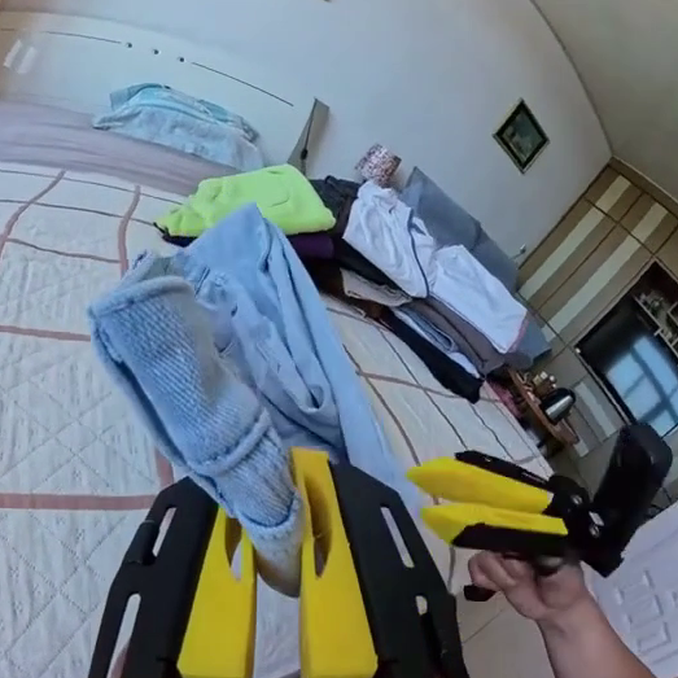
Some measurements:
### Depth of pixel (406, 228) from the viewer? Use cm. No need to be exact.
That's 101cm.

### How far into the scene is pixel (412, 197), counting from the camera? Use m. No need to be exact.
Depth: 2.98m.

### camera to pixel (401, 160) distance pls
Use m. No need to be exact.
Approximately 2.96m.

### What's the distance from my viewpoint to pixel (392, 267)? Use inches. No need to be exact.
It's about 36in away.

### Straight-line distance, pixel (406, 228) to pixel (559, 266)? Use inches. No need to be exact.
Around 167in, point to point.

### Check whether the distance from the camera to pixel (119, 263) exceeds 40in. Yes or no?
No.

